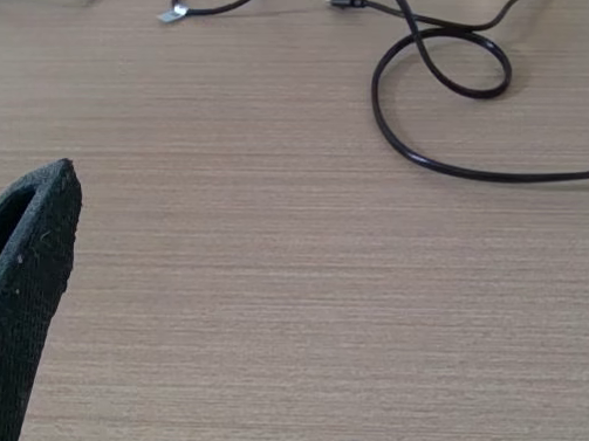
Of pixel [569, 413] and pixel [260, 181], the camera is farther from pixel [260, 181].
Relative to the camera, pixel [255, 412] sits at a depth of 9.7in.
In camera coordinates, pixel [235, 35] has a depth of 16.8in.
The distance from the camera to pixel [471, 350] is 10.3in.
